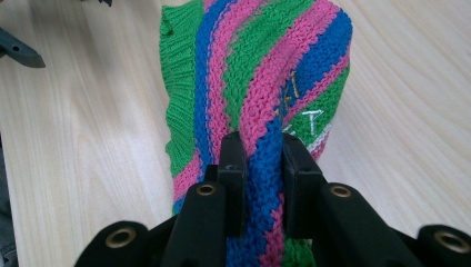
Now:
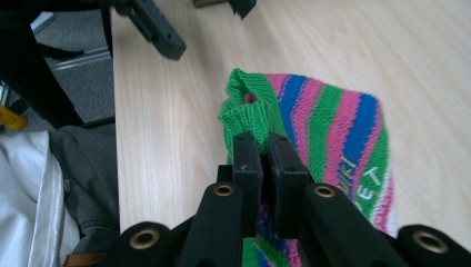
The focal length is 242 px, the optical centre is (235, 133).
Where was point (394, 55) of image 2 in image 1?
hidden
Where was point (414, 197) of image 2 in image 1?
hidden
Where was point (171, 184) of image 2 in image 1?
[67, 198]
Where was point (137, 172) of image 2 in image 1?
[30, 193]
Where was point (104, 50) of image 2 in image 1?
hidden
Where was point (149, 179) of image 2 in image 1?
[44, 198]
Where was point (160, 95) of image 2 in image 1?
[48, 105]
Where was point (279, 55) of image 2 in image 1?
hidden
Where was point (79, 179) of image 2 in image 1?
out of view
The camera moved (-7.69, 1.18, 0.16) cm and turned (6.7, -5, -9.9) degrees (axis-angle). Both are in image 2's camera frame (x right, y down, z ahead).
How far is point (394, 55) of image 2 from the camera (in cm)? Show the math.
Match in image 1: hidden, so can't triangulate
Depth by eye ≈ 24.5 cm
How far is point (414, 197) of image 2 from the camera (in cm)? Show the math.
Match in image 1: hidden, so can't triangulate
Depth by eye ≈ 18.1 cm
